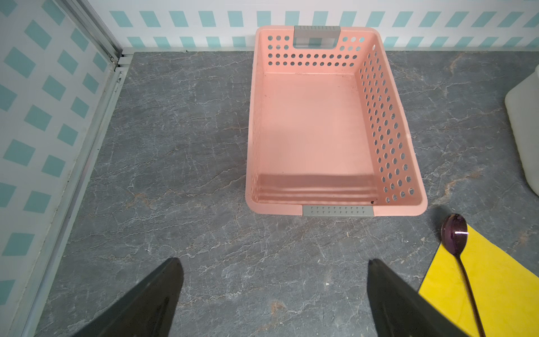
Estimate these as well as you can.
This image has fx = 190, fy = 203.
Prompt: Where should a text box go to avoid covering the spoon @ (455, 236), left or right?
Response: Left.

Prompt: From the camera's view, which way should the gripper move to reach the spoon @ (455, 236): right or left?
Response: Right.

